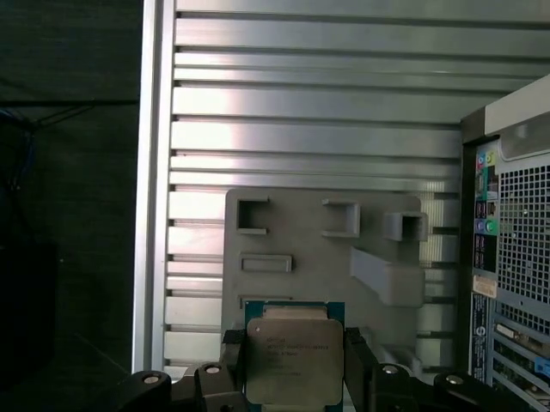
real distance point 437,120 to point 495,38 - 117 mm.
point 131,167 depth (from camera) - 1241 mm.
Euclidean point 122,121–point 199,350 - 1092 mm.
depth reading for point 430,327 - 386 mm.
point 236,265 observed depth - 378 mm.
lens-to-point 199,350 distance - 385 mm.
